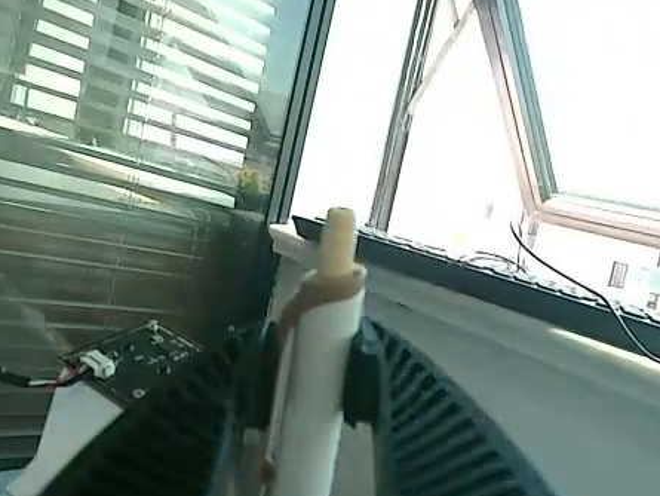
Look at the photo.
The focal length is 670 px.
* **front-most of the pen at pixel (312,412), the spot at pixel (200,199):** the pen at pixel (312,412)
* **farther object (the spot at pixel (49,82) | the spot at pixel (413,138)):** the spot at pixel (413,138)
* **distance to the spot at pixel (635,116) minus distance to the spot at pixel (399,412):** 755 mm
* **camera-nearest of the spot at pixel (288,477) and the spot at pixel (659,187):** the spot at pixel (288,477)
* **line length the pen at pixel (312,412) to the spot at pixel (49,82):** 605 mm
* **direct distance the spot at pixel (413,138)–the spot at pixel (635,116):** 289 mm
